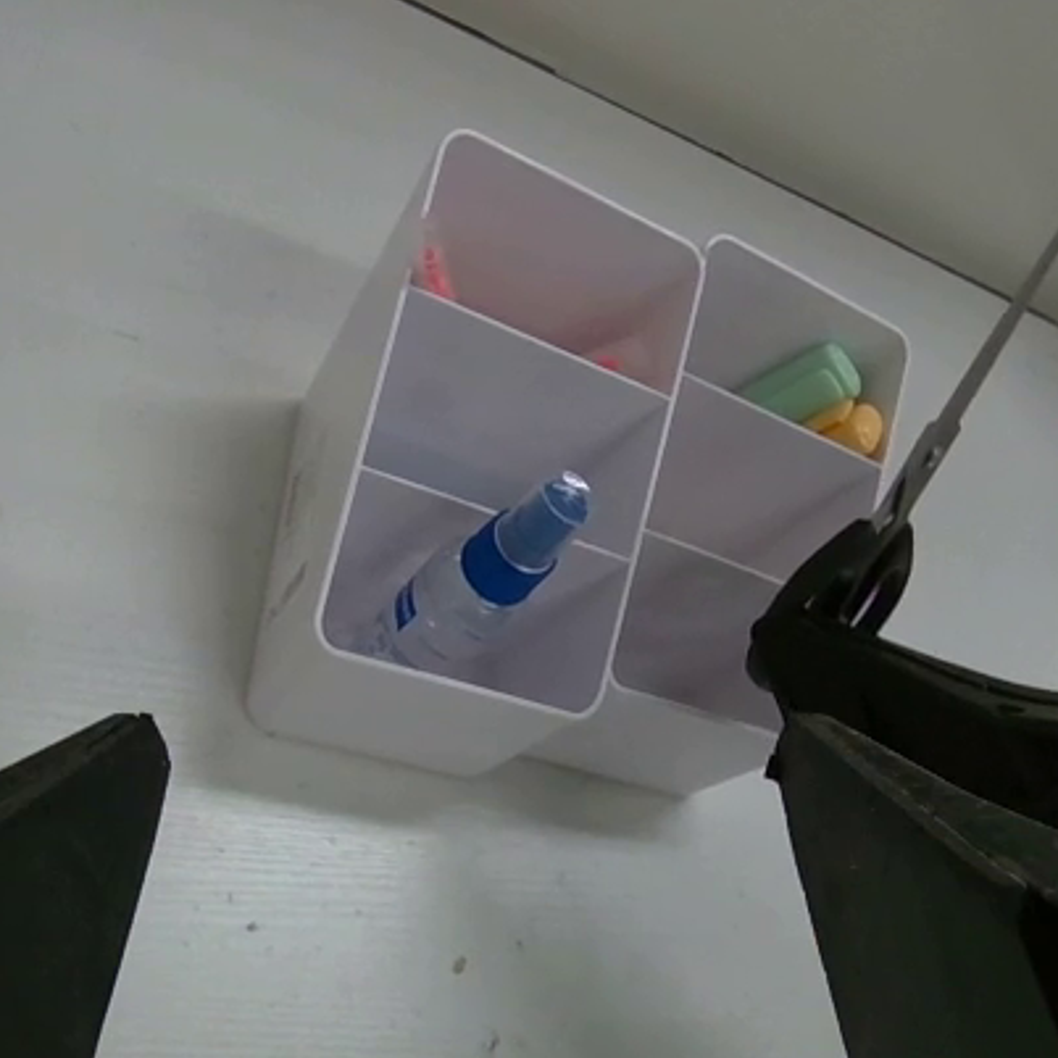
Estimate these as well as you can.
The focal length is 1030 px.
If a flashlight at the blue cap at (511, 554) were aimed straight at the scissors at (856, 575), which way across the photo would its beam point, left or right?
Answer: Right.
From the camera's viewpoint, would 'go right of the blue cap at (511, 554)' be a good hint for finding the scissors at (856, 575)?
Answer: Yes.
